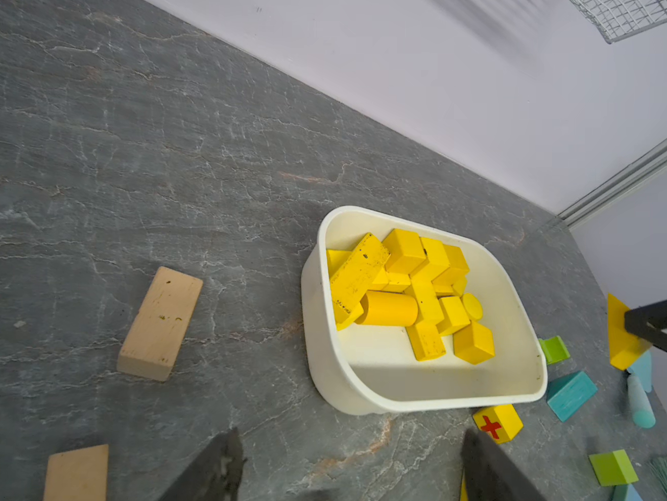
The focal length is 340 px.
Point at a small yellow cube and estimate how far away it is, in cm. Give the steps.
Location: (402, 242)
Edges: (401, 229), (406, 273)
Span in the image = sqrt((406 - 401)**2 + (273 - 229)**2) = 44 px
Real span ~ 4.1 cm
Distance = focal length * real span / span in the image = 340 * 4.1 / 44 = 31.7 cm
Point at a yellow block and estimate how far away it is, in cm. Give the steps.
Location: (474, 340)
Edges: (457, 356), (491, 332)
Span in the image = sqrt((491 - 457)**2 + (356 - 332)**2) = 42 px
Real span ~ 4.4 cm
Distance = focal length * real span / span in the image = 340 * 4.4 / 42 = 35.6 cm
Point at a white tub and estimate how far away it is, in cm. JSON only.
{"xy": [416, 382], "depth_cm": 32.7}
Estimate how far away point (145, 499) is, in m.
0.191
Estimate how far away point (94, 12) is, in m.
0.357
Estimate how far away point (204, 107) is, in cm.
37.1
